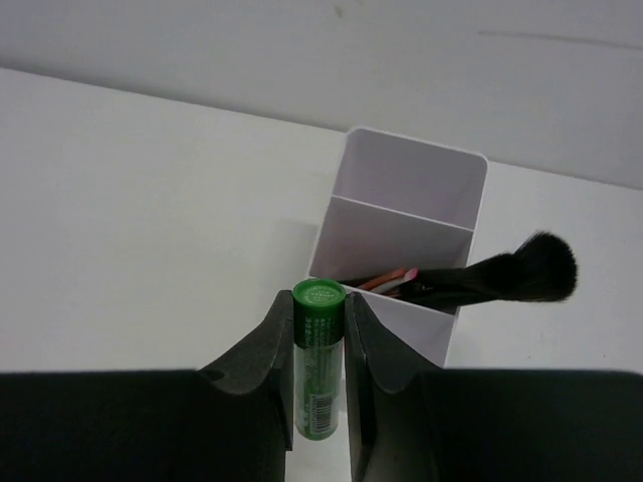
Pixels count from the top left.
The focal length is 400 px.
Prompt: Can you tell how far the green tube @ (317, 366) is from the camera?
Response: Around 5.5 in.

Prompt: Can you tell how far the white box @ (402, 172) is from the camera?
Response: Around 11.2 in.

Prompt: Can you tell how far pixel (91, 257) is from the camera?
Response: Around 13.7 in.

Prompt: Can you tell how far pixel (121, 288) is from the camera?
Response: Around 13.1 in.

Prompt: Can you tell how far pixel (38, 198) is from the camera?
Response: Around 15.2 in.

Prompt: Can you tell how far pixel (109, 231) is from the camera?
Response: Around 14.4 in.

